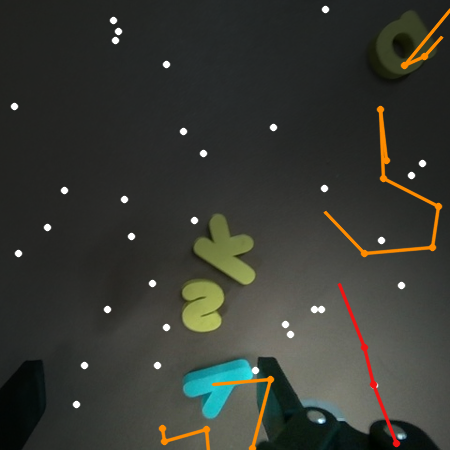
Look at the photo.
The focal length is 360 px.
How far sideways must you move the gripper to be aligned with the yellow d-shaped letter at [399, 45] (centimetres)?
Right: 11.8 centimeters

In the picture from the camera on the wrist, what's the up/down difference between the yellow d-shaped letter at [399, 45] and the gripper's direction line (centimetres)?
Up: 14.9 centimeters

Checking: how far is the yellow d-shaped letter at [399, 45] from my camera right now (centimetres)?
Roughly 17.3 centimeters

